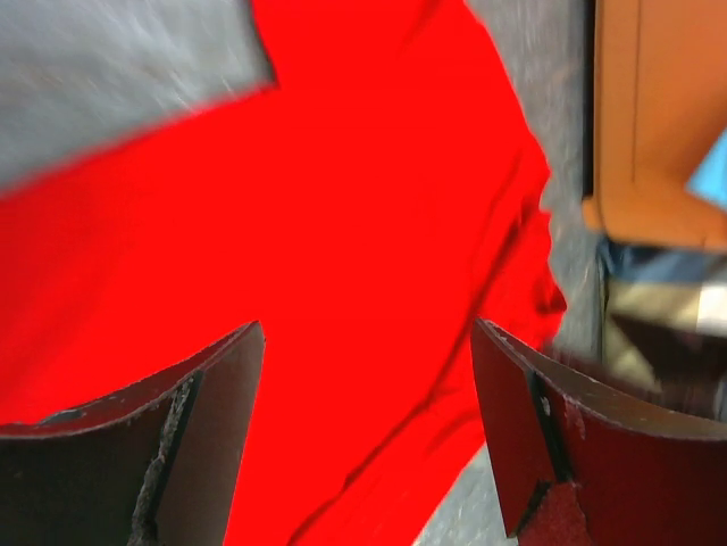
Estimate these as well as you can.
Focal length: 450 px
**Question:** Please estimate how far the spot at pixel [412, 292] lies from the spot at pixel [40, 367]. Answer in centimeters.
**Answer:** 23.0 cm or so.

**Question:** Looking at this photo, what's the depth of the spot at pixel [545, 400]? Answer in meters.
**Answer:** 0.085 m from the camera.

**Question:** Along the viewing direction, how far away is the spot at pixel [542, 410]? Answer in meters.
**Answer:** It's 0.086 m away.

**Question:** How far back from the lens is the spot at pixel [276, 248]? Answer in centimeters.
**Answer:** Roughly 24.9 cm from the viewpoint.

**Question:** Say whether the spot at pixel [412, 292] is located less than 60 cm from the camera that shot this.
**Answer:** yes

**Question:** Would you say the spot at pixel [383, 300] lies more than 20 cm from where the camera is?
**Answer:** yes

